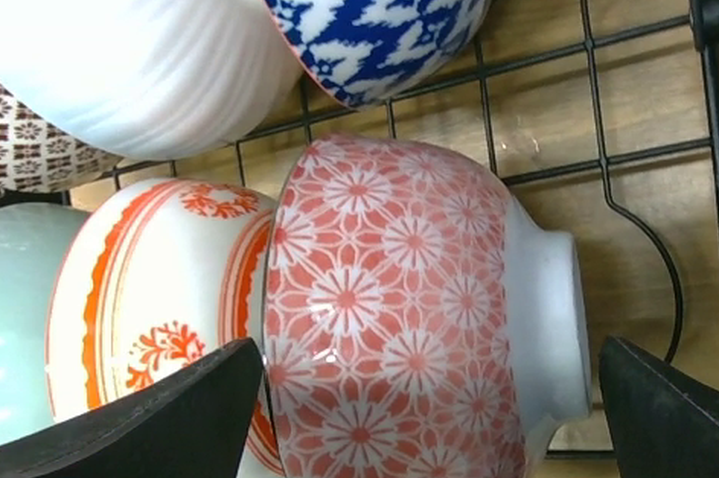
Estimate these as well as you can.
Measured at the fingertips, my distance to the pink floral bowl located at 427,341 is 3.4 cm.
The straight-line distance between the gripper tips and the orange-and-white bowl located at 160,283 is 6.8 cm.
